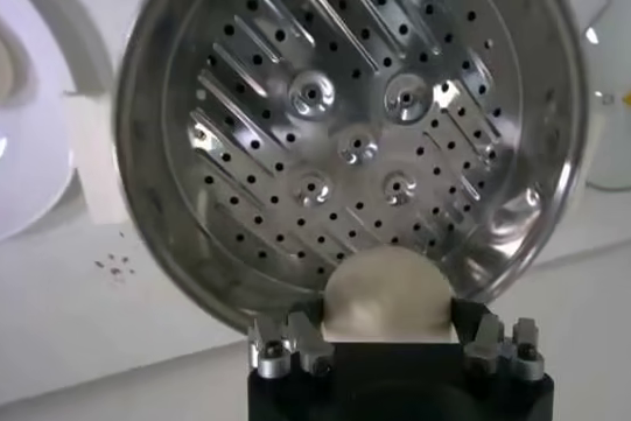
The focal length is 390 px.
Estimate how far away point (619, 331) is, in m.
0.479
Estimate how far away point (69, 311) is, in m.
0.467
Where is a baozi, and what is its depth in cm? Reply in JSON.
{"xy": [385, 294], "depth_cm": 23.0}
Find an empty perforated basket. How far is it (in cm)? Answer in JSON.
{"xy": [460, 140], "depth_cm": 31.9}
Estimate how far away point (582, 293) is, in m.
0.546
